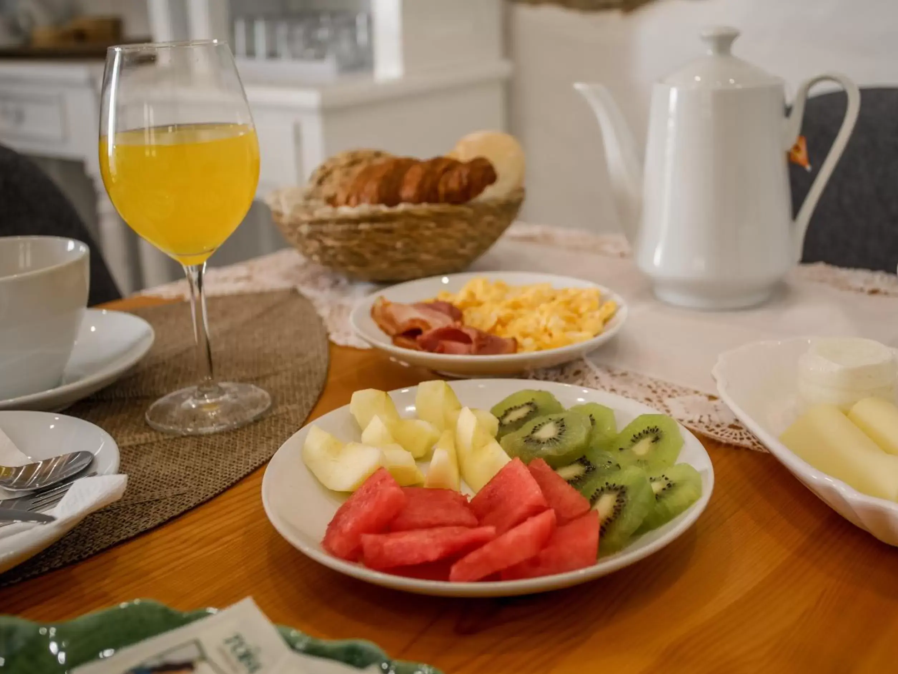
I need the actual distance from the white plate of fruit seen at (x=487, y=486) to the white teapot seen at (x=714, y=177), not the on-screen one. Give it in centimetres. About 37.5 cm.
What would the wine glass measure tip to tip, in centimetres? About 23.4 cm.
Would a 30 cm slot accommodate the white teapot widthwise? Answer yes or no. Yes.
